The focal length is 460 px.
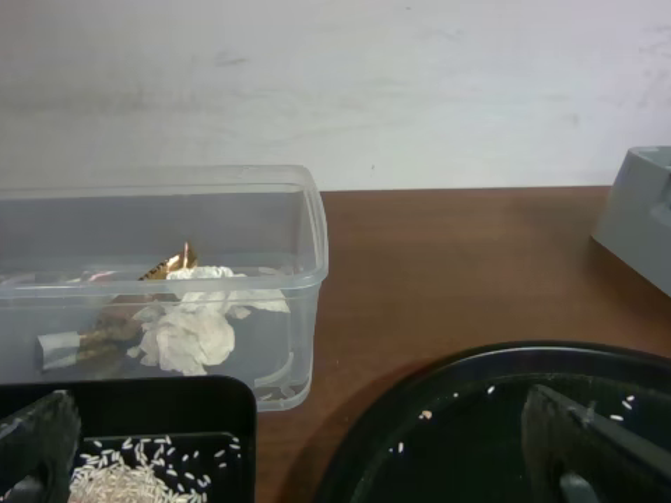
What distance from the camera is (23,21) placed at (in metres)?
0.47

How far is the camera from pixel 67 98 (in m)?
0.52

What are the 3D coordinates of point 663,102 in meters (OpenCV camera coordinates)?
(0.434, -0.198, 0.629)

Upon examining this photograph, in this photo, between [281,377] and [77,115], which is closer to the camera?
[281,377]

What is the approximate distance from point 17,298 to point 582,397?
36.5cm

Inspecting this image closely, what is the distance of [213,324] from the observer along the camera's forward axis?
27.3cm

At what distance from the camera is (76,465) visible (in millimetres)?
257

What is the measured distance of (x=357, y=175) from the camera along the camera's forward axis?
62.2 centimetres

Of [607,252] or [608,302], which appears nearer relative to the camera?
[608,302]

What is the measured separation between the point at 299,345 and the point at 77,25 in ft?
1.48

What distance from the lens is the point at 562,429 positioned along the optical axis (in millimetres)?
84

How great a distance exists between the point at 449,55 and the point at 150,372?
491mm

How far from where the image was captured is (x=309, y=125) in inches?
22.76

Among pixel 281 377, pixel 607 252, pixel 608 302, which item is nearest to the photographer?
pixel 281 377

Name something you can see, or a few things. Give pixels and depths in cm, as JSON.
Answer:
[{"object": "tissue", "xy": [193, 329], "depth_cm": 27.4}]

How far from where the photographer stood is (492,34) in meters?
0.56

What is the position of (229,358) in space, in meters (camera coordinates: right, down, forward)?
(-0.071, 0.072, 0.301)

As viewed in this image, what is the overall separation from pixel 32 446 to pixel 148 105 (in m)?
0.54
